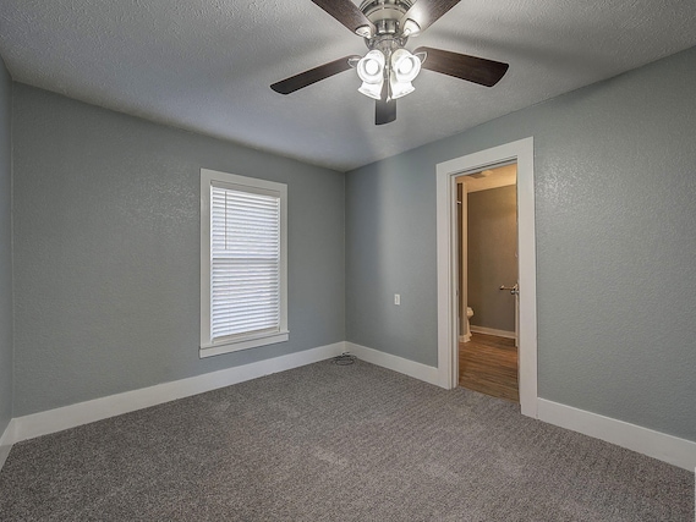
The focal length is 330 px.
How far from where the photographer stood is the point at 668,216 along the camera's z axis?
6.07 feet

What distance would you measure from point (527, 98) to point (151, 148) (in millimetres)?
3057

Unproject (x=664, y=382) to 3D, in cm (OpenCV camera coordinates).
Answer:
(191, 73, 187)

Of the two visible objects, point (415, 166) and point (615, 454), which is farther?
point (415, 166)

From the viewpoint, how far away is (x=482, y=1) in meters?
1.50

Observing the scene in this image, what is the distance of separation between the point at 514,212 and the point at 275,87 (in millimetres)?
4687

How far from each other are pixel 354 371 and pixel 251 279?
1.48 meters

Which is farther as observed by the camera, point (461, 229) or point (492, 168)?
point (461, 229)

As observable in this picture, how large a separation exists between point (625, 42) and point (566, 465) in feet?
7.96

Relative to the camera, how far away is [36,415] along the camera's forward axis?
2.38 m

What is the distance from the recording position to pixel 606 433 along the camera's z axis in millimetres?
2085

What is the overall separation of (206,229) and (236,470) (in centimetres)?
206

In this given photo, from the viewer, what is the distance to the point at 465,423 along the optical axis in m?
2.40

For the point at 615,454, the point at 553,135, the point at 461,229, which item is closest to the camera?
the point at 615,454

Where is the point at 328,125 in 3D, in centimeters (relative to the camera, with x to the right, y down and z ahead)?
(-16, -117, 283)

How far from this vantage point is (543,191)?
2.41m

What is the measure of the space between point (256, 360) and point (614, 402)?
306cm

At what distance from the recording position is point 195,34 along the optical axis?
1786mm

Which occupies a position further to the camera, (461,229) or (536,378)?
(461,229)

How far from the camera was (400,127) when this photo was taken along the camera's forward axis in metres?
2.87

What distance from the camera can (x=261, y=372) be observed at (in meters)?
3.50

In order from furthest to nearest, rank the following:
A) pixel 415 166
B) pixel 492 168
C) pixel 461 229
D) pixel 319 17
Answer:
pixel 461 229, pixel 415 166, pixel 492 168, pixel 319 17

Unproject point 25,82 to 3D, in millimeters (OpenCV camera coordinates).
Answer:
(-2170, -1205, 2332)
